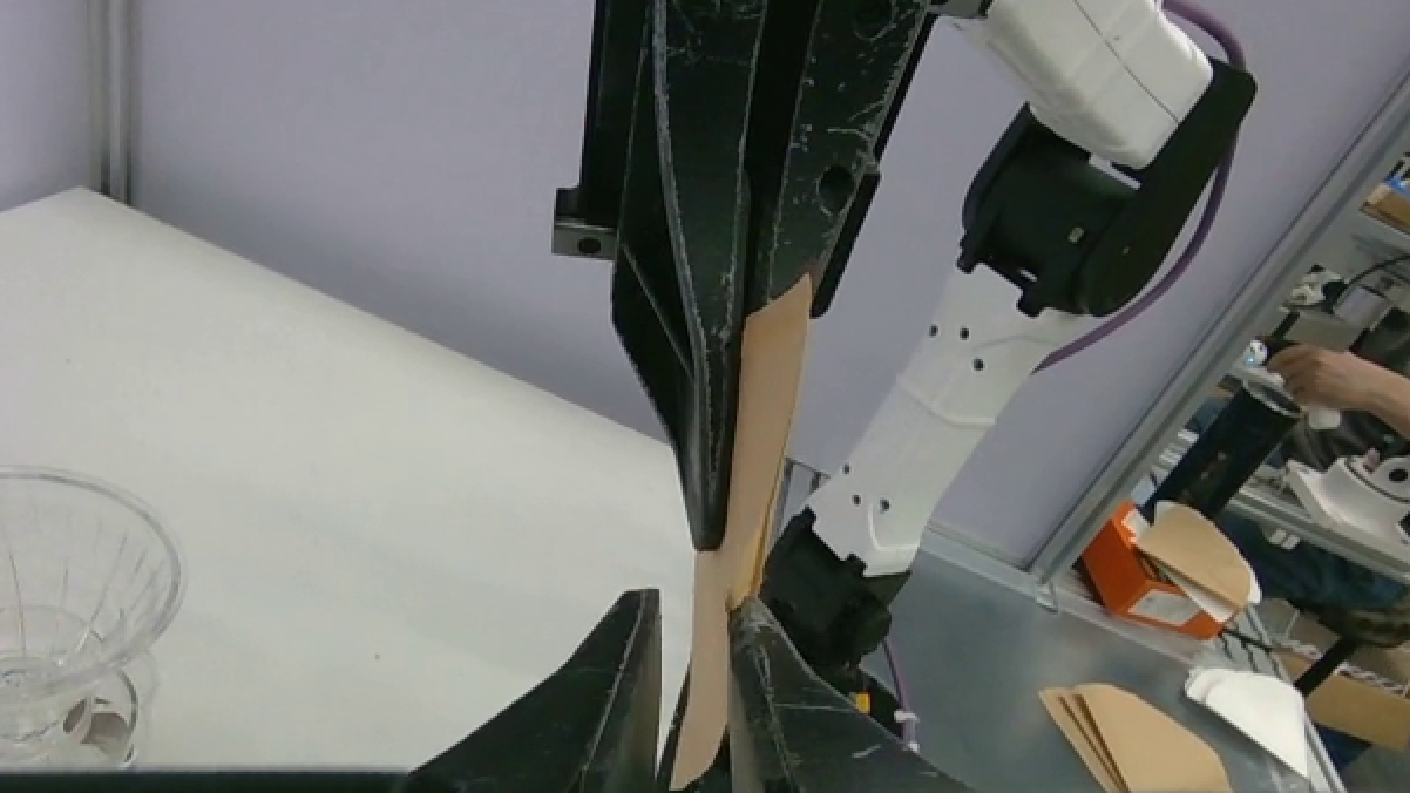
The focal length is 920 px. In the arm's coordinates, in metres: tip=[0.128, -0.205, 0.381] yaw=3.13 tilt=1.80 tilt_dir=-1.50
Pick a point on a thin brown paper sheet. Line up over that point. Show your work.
Thin brown paper sheet: pixel (773, 357)
Spot straight below the gripper: below the image
Gap right in the image ≈ 0.011 m
Gap up in the image ≈ 0.065 m
Image right, in the arm's axes = (cos(yaw), sin(yaw)) = (cos(3.13), sin(3.13)) = (-1.000, 0.012)
Image up, in the arm's axes = (-sin(yaw), cos(yaw)) = (-0.012, -1.000)
Move = gap right × image right + gap up × image up = 0.011 × (-1.000, 0.012) + 0.065 × (-0.012, -1.000) = (-0.012, -0.065) m
Target = tip + move = (0.128, -0.205) + (-0.012, -0.065) = (0.116, -0.270) m
Distance to move = √((-0.012)² + (-0.065)²) = 0.066 m
Lined up to begin with (within 0.02 m)? 0.066 ≥ 0.02, so no
